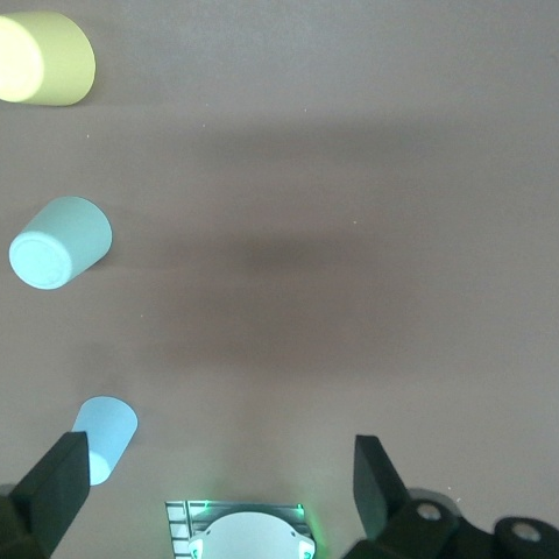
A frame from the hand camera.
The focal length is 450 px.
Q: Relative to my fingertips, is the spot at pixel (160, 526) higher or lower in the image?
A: In the image, the spot at pixel (160, 526) appears lower than the fingertips.
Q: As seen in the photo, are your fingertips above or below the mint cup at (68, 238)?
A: In the photo, the fingertips are below the mint cup at (68, 238).
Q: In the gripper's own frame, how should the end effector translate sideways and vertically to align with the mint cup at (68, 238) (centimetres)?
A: Shift 15.4 cm left and 7.0 cm up.
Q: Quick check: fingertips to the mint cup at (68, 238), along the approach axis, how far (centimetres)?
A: That'd be 24.7 cm.
